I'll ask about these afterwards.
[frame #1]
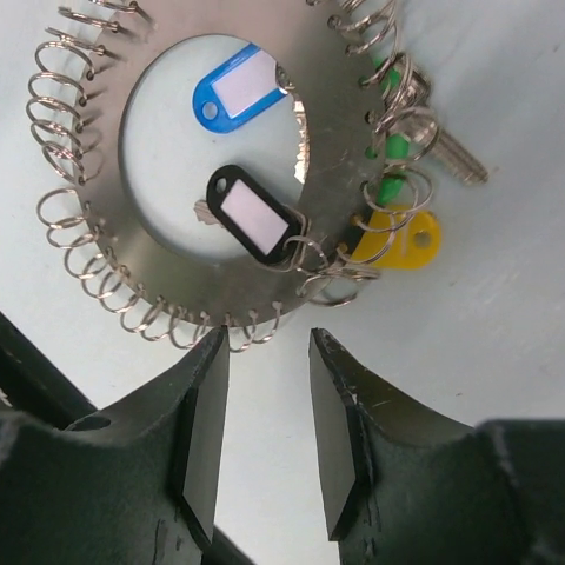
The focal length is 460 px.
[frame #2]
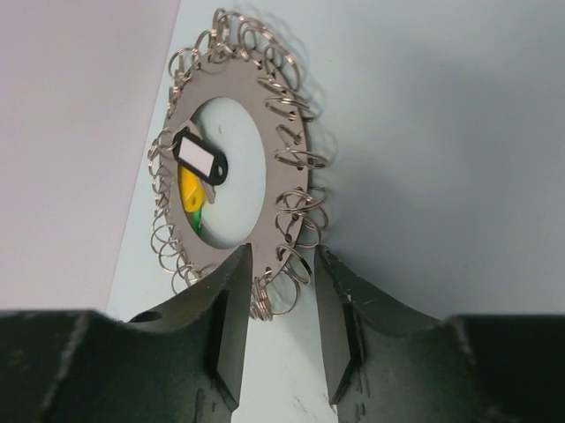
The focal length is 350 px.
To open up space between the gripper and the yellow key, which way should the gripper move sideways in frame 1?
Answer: Left.
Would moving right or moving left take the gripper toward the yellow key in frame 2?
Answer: Left.
